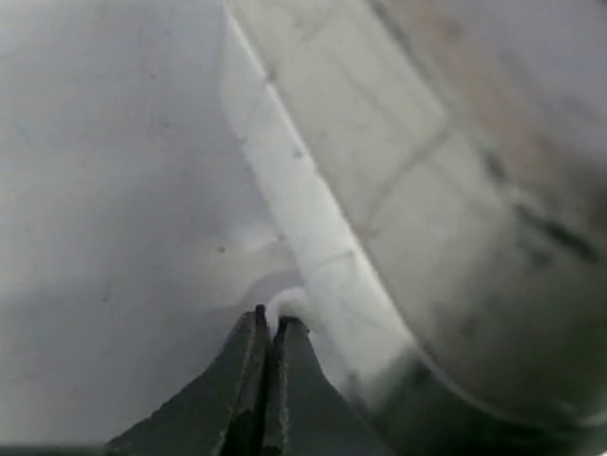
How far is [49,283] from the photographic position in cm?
12.8

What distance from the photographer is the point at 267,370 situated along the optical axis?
0.369 feet

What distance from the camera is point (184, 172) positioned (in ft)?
0.46

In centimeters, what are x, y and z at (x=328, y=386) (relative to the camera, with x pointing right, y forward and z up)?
(0.4, 10.2, -2.3)

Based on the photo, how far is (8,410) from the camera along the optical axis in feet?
0.42

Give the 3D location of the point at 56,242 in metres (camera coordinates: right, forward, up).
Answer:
(-0.045, 0.128, -0.003)

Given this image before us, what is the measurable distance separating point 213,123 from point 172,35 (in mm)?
18

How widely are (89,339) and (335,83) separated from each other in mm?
107

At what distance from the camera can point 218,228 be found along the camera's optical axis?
145 mm

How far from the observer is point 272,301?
152 mm

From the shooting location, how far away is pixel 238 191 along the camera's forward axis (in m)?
0.15

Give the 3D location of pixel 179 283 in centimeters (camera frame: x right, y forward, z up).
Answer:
(-2.5, 14.3, -1.1)

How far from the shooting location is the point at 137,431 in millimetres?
85

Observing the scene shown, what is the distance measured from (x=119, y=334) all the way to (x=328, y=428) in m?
0.07

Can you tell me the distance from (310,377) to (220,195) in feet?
0.17

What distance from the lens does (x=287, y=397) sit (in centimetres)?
9.7
